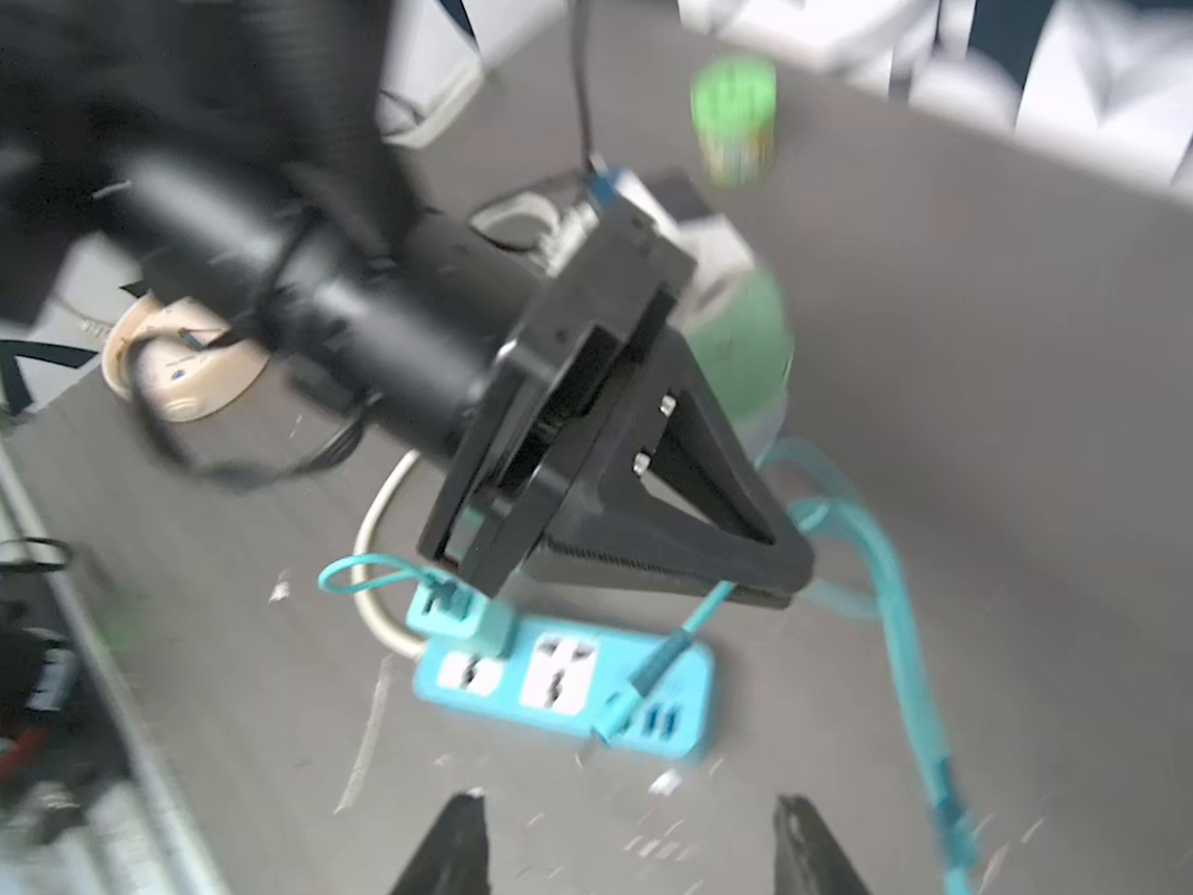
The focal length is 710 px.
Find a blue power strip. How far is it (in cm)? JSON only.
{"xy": [547, 686], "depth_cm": 36.4}
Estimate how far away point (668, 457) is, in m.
0.21
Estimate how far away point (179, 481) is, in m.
0.52
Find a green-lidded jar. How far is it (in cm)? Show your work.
Location: (736, 87)
Endpoints: (694, 121), (773, 121)
Size in pixels = 773 - 694 = 79 px
True size: about 6.4 cm
Distance from the camera = focal length * true size / size in pixels = 710 * 6.4 / 79 = 57.5 cm
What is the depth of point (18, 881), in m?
0.39
